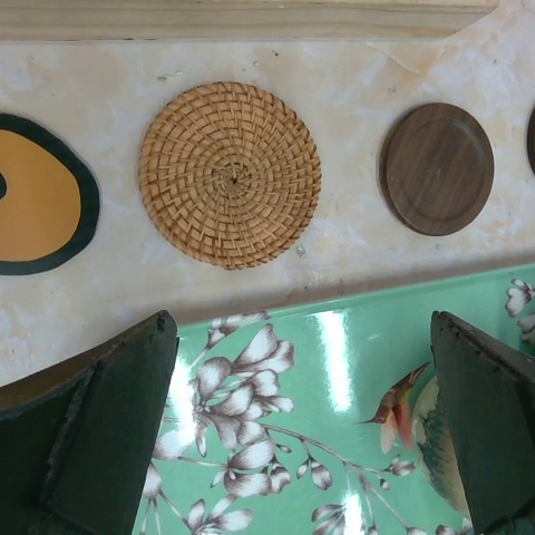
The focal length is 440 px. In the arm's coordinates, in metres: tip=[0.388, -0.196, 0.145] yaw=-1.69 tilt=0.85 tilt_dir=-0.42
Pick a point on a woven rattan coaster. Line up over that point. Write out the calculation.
Woven rattan coaster: pixel (230, 173)
Spot straight below the gripper: (242, 285)
Offset right in the image ~ -0.007 m
Offset up in the image ~ 0.068 m
Image right, in the arm's axes = (cos(yaw), sin(yaw)) = (cos(-1.69), sin(-1.69)) = (-0.119, -0.993)
Image up, in the arm's axes = (-sin(yaw), cos(yaw)) = (0.993, -0.119)
Move = offset right * image right + offset up * image up = -0.007 * (-0.119, -0.993) + 0.068 * (0.993, -0.119) = (0.068, -0.001) m
New position = tip + move = (0.388, -0.196) + (0.068, -0.001) = (0.456, -0.197) m
Distance to move = sqrt(0.068**2 + (-0.001)**2) = 0.068 m
Lined up before the move (within 0.02 m)? 0.068 >= 0.02, so no
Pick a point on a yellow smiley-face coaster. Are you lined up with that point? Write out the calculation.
Yellow smiley-face coaster: pixel (6, 191)
Spot straight below the gripper: (242, 285)
Offset right in the image ~ -0.124 m
Offset up in the image ~ 0.056 m
Image right, in the arm's axes = (cos(yaw), sin(yaw)) = (cos(-1.69), sin(-1.69)) = (-0.119, -0.993)
Image up, in the arm's axes = (-sin(yaw), cos(yaw)) = (0.993, -0.119)
Move = offset right * image right + offset up * image up = -0.124 * (-0.119, -0.993) + 0.056 * (0.993, -0.119) = (0.070, 0.116) m
New position = tip + move = (0.388, -0.196) + (0.070, 0.116) = (0.458, -0.080) m
Distance to move = sqrt(0.070**2 + 0.116**2) = 0.135 m
Lined up (within 0.02 m)? 0.135 >= 0.02, so no
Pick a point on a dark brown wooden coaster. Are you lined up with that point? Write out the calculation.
Dark brown wooden coaster: pixel (435, 168)
Spot straight below the gripper: (242, 285)
Offset right in the image ~ 0.133 m
Offset up in the image ~ 0.076 m
Image right, in the arm's axes = (cos(yaw), sin(yaw)) = (cos(-1.69), sin(-1.69)) = (-0.119, -0.993)
Image up, in the arm's axes = (-sin(yaw), cos(yaw)) = (0.993, -0.119)
Move = offset right * image right + offset up * image up = 0.133 * (-0.119, -0.993) + 0.076 * (0.993, -0.119) = (0.060, -0.141) m
New position = tip + move = (0.388, -0.196) + (0.060, -0.141) = (0.448, -0.337) m
Distance to move = sqrt(0.060**2 + (-0.141)**2) = 0.153 m
Lined up (within 0.02 m)? 0.153 >= 0.02, so no
